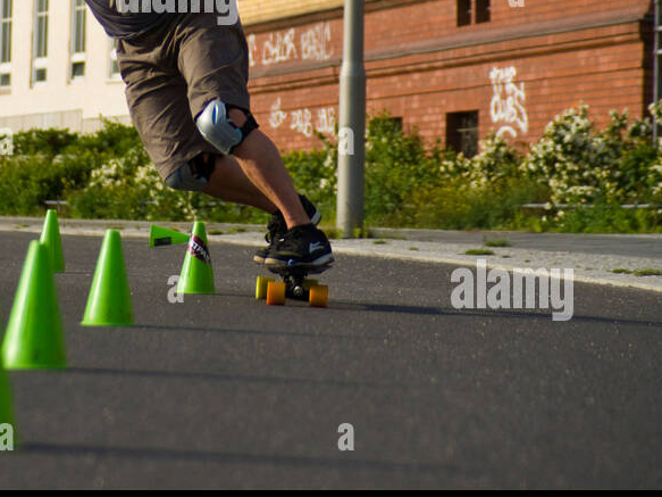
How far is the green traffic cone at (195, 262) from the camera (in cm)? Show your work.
Edges: (197, 220), (200, 294)
Physical span ≈ 38.2 cm
Apparent span = √((200 − 197)² + (294 − 220)²) = 74 px
Focal length ≈ 2170 px
Depth = focal length × physical span / apparent span = 2170 × 38.2 / 74 = 1120.2 cm
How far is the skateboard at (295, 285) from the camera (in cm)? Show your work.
Edges: (255, 285), (328, 288)
Physical span ≈ 34.7 cm
Apparent span = √((328 − 255)² + (288 − 285)²) = 73 px
Depth = focal length × physical span / apparent span = 2170 × 34.7 / 73 = 1031.5 cm
